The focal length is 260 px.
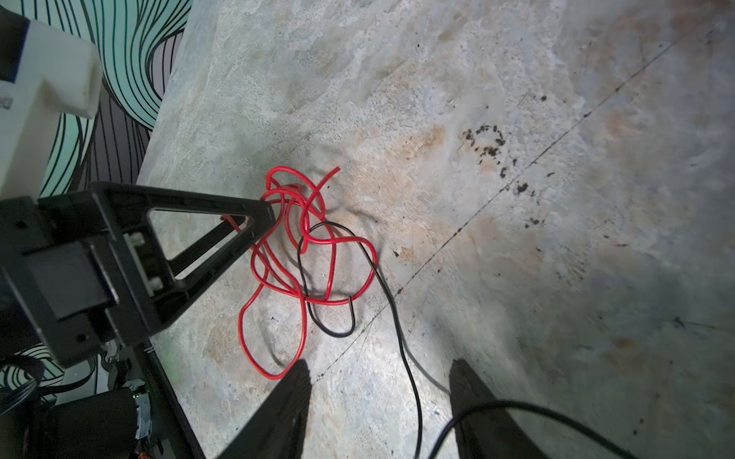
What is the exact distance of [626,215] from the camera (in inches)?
3.89

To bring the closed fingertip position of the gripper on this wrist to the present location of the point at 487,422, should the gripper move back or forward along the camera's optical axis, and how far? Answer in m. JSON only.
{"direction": "back", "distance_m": 0.026}

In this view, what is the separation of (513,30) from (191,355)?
1.124 feet

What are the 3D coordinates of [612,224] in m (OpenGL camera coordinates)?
(0.091, 0.000, -0.101)

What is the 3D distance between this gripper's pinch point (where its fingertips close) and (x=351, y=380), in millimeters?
68

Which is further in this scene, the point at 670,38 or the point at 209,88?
the point at 209,88

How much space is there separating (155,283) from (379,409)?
0.413 ft

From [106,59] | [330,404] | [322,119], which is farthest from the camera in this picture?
[106,59]

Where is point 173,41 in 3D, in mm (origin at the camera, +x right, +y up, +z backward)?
(-330, 278, -415)

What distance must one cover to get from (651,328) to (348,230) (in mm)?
141

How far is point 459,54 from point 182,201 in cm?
16.4

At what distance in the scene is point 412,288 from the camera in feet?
0.458

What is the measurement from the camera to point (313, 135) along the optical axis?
19.8 cm

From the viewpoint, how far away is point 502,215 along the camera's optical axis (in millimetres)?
121

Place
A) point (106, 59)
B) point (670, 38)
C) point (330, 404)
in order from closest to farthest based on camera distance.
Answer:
point (670, 38)
point (330, 404)
point (106, 59)

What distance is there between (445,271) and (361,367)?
72 millimetres

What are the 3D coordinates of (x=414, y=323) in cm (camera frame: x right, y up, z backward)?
(1.9, -4.8, -13.6)

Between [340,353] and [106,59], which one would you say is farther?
[106,59]

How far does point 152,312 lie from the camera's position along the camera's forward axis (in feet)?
0.375

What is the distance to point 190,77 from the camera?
33.9 cm

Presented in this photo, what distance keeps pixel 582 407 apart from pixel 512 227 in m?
0.070

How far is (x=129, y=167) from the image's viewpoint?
42.4 centimetres

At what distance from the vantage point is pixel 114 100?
0.387 m

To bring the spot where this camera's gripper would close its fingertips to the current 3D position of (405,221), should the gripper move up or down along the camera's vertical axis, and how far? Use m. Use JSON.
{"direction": "up", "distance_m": 0.053}

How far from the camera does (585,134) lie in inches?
4.30

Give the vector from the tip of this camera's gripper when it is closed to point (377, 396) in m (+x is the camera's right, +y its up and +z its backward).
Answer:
(0.001, -0.037, -0.047)

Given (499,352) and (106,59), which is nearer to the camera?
(499,352)
